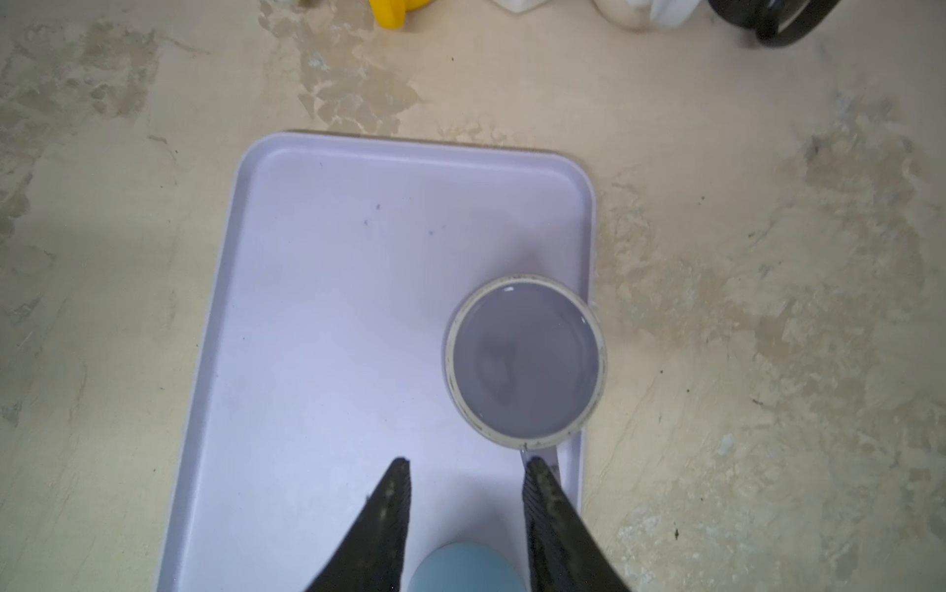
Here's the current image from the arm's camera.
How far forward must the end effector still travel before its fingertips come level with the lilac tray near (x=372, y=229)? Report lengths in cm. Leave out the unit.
18.5
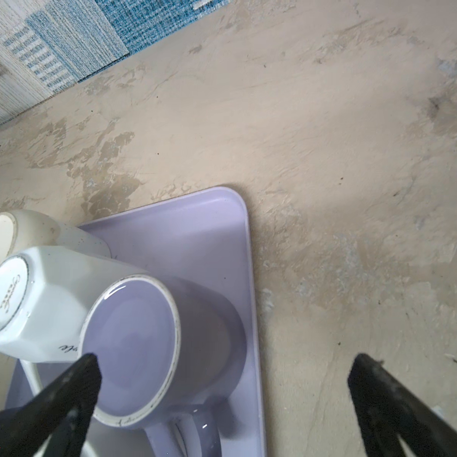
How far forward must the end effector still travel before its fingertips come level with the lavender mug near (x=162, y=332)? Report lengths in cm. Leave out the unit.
3.8
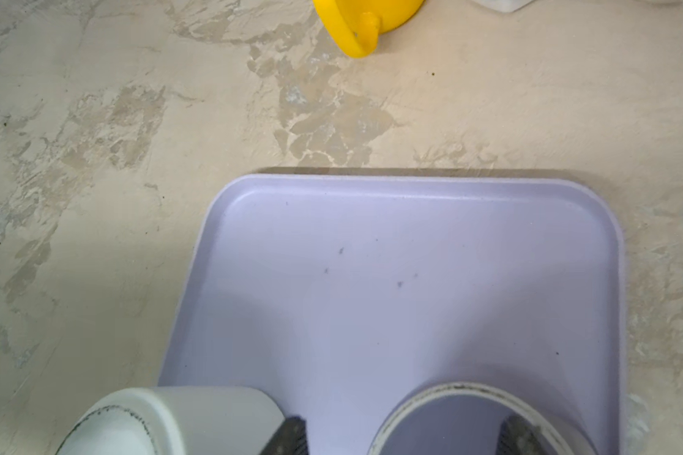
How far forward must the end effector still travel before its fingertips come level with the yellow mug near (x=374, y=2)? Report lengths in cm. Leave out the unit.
24.3
